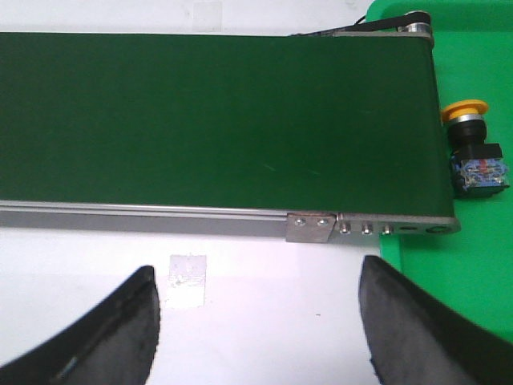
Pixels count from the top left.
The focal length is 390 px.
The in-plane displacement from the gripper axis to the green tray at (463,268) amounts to 16.2 cm to the right and 10.3 cm down.
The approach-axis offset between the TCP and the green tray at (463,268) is 17.5 cm.
